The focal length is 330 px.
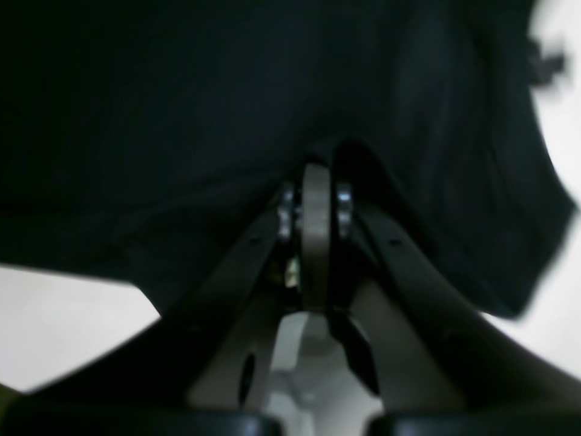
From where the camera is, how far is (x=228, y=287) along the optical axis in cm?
7.1

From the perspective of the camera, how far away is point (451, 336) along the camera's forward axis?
0.180 feet

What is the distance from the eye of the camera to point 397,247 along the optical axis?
7.9cm

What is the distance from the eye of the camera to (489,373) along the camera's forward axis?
0.157 ft

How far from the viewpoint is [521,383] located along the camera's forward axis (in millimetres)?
46

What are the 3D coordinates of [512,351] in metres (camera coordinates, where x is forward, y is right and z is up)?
(0.052, 0.037, -0.022)

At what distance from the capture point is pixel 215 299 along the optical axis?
0.224 ft

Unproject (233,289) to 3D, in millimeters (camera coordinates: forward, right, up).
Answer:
(71, -12, -15)

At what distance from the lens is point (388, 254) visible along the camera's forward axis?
3.00 inches

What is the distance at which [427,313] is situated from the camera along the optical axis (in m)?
0.060

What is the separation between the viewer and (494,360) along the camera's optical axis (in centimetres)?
5.0

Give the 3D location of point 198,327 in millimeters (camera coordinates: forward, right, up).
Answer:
(61, -16, -20)
